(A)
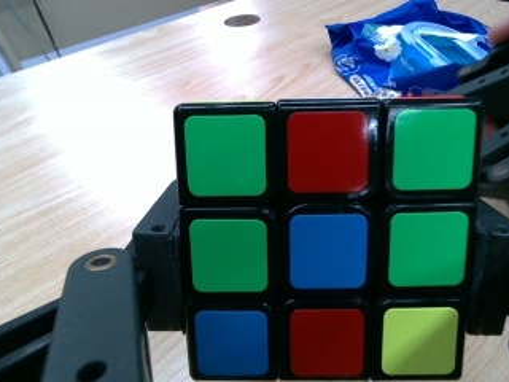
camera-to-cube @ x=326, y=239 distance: 0.072 m
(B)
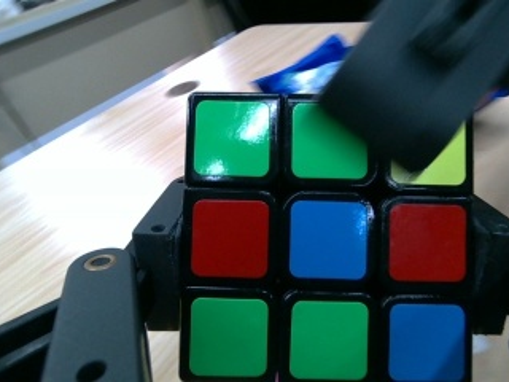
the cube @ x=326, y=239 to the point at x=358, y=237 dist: 0.006 m
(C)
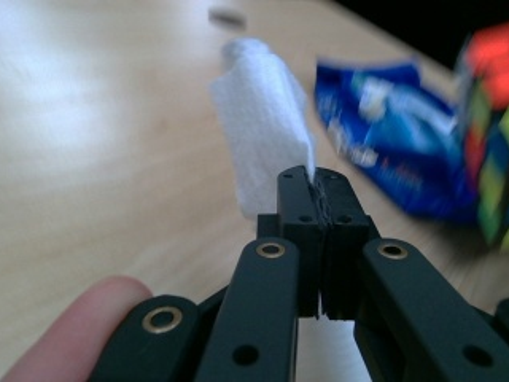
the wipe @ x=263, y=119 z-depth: 0.145 m
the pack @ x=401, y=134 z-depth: 0.267 m
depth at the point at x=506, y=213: 0.144 m
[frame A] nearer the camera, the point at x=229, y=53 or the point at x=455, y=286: the point at x=455, y=286
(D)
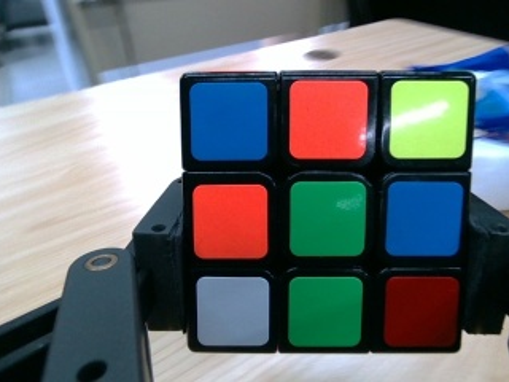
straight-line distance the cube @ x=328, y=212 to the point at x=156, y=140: 0.273 m
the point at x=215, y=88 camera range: 0.074 m
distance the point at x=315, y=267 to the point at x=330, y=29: 2.010 m
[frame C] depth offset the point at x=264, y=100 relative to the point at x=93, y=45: -0.164 m
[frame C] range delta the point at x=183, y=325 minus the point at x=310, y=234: -0.022 m
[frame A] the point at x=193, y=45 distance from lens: 0.409 m
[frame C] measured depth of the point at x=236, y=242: 0.194 m
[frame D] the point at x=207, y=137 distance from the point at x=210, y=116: 0.005 m
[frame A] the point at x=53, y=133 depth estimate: 0.296 m
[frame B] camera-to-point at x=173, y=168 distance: 0.334 m
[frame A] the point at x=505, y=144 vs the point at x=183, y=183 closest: the point at x=183, y=183
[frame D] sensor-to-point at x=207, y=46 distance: 1.587 m
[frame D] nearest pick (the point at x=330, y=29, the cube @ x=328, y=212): the cube @ x=328, y=212
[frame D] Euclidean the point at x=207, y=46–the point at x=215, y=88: 1.653 m
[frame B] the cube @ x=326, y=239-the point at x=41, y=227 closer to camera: the cube @ x=326, y=239
